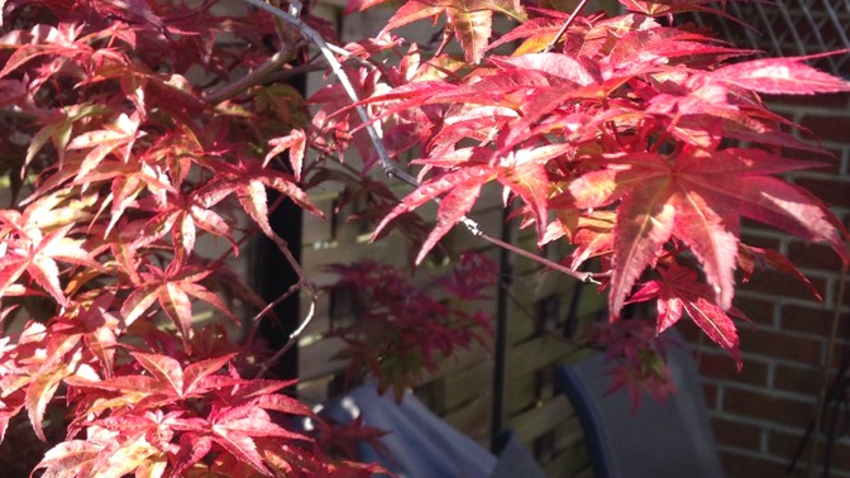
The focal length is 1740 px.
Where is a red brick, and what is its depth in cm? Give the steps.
Position in the image: (768, 407)
Edges: (722, 397), (812, 416)
Size in pixels = sqrt((812 - 722)^2 + (416 - 397)^2) = 92 px
Actual size: about 16.8 cm
Depth = focal length * actual size / size in pixels = 1740 * 16.8 / 92 = 317.7 cm
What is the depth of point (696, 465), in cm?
261.0
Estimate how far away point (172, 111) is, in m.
1.55
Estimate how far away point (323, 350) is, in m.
2.48
